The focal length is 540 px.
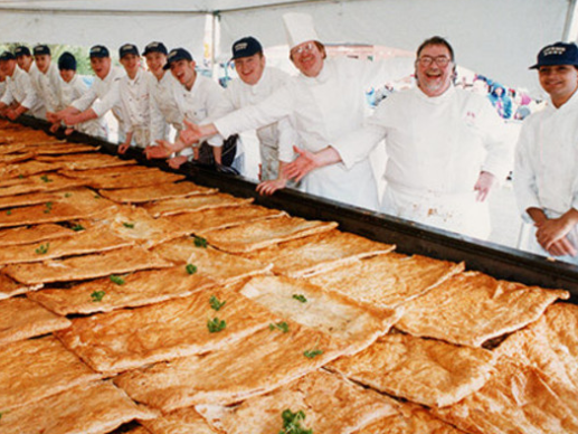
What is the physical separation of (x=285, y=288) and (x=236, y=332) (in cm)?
46

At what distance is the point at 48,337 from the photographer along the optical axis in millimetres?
1870

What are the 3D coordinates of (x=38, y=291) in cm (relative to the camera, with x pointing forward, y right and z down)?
(219, -105, 31)

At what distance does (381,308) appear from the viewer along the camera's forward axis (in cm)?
213

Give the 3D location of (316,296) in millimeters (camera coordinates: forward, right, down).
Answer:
(2278, 113, 333)

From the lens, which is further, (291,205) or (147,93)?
(147,93)

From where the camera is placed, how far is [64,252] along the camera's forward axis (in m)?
2.56

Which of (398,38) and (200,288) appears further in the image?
(398,38)

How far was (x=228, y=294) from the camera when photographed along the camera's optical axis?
2.26 m

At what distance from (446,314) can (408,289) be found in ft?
0.75

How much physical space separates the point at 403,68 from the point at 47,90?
5.88 m

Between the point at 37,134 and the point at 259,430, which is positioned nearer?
the point at 259,430

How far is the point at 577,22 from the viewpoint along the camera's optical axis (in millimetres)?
4614

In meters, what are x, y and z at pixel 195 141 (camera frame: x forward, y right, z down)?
(4.17, -0.73, -0.59)

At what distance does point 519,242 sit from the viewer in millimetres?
5006

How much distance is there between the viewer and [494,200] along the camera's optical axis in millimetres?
9147

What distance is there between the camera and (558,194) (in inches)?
139

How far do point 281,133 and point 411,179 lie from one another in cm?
132

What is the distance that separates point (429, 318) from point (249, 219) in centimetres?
138

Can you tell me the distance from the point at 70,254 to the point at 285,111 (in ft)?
7.55

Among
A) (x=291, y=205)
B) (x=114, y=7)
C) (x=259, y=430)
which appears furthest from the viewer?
(x=114, y=7)

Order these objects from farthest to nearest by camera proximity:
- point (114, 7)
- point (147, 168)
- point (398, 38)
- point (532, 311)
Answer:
point (114, 7) > point (398, 38) > point (147, 168) > point (532, 311)

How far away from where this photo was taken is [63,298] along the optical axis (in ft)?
6.98
